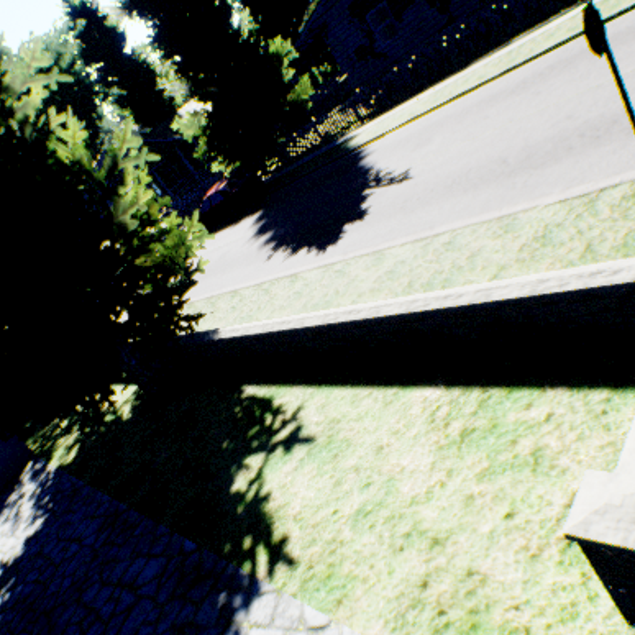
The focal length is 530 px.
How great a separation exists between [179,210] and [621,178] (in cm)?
3269

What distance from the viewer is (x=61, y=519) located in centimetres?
938

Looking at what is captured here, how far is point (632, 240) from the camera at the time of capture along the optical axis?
632 centimetres

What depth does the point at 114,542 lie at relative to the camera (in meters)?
7.59

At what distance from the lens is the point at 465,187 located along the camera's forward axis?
10918 millimetres

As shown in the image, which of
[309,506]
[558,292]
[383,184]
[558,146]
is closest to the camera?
[558,292]

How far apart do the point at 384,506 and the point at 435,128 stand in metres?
13.3

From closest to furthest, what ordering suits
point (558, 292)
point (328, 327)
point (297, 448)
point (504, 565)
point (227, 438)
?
point (504, 565), point (558, 292), point (297, 448), point (328, 327), point (227, 438)

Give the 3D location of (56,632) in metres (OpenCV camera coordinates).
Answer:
(-3.55, 4.29, 6.54)

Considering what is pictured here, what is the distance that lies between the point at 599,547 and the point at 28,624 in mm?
7859

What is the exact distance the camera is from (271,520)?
5978 mm

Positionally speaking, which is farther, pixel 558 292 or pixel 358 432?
pixel 358 432

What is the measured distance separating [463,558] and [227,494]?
3.60 m

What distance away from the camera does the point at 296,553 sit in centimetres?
534

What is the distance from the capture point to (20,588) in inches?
319

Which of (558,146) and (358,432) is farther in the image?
(558,146)

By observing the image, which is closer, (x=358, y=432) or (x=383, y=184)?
(x=358, y=432)

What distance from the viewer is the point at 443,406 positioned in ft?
19.5

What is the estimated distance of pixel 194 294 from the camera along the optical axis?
17.9 metres

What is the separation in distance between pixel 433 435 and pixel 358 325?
2048mm

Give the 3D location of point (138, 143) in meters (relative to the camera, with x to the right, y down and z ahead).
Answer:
(-3.40, -3.25, 9.80)

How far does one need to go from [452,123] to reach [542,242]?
9130mm

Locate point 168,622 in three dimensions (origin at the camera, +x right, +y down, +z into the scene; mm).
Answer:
(-1681, 3429, 5533)
